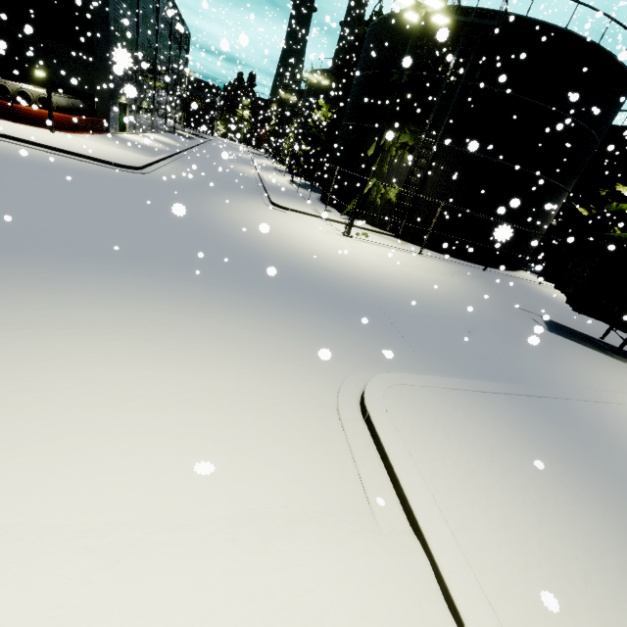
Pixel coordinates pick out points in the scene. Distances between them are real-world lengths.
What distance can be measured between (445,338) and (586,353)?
681 centimetres

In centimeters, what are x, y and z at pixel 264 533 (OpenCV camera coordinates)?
(-51, 225, 321)

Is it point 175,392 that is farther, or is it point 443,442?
point 443,442

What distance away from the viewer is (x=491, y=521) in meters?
3.83

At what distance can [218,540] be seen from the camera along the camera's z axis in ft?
9.91

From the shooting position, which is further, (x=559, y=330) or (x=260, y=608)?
(x=559, y=330)

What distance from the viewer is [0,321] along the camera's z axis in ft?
15.7

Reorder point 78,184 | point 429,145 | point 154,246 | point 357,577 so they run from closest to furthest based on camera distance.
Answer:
point 357,577
point 154,246
point 78,184
point 429,145

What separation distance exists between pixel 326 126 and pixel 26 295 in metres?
32.8

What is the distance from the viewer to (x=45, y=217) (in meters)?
8.54

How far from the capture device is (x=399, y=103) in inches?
761

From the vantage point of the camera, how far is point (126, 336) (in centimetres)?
530

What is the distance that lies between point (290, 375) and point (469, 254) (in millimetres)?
19561

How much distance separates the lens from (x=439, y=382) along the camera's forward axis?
247 inches

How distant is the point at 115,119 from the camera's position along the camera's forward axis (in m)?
27.5

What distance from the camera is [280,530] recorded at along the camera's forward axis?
10.8ft

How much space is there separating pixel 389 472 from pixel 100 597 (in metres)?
3.23

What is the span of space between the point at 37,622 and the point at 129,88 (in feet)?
17.1

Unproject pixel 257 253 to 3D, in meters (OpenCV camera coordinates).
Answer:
(-1.97, -2.10, 10.94)

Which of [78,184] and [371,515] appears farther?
[78,184]

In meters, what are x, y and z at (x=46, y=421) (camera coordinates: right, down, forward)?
(-3.09, 1.25, 3.63)

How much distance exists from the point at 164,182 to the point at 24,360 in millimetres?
15003

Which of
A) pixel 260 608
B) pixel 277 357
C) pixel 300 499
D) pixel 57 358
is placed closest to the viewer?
pixel 260 608
